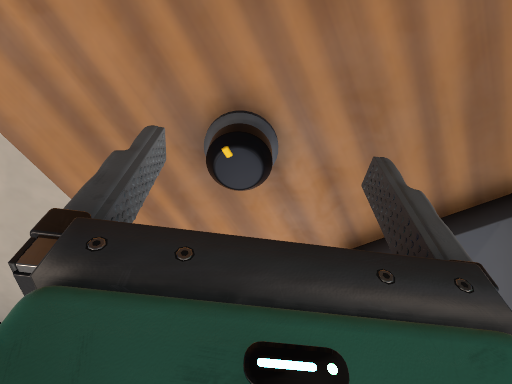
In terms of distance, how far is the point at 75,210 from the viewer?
0.092 metres

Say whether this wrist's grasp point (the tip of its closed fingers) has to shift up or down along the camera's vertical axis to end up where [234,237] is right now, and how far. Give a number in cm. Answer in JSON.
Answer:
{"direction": "down", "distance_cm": 3.1}

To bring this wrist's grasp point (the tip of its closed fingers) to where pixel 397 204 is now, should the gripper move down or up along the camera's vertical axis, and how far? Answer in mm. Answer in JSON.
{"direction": "down", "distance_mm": 24}

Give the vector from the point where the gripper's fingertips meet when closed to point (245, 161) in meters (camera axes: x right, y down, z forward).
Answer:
(-0.015, -0.005, 0.073)

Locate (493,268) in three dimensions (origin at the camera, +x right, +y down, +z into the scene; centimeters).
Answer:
(28.4, 9.1, 35.6)

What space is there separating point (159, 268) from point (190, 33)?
21.1 cm

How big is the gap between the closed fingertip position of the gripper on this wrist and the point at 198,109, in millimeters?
122

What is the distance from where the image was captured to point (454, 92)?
24.6 cm

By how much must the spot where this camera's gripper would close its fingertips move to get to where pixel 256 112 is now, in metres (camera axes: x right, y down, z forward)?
(-0.006, -0.050, 0.095)

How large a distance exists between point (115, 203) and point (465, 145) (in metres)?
0.297

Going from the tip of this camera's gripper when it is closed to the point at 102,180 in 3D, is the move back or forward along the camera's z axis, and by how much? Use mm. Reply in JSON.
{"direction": "back", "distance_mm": 53}

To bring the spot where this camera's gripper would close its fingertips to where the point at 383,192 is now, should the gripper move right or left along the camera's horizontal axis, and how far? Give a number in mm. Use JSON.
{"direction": "right", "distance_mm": 54}

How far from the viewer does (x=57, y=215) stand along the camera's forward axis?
0.089 m

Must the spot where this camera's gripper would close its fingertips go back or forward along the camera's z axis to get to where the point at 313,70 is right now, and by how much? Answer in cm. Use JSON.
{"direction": "forward", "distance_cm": 7.5}

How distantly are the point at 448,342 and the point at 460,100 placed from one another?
25.3cm

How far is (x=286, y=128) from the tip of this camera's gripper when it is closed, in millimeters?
111

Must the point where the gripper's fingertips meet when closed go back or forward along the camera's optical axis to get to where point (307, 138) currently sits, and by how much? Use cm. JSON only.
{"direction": "forward", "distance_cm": 10.8}

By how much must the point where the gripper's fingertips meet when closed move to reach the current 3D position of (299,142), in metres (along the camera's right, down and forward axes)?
(0.033, -0.027, 0.110)

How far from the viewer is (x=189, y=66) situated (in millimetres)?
239

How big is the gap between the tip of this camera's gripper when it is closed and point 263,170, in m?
0.078
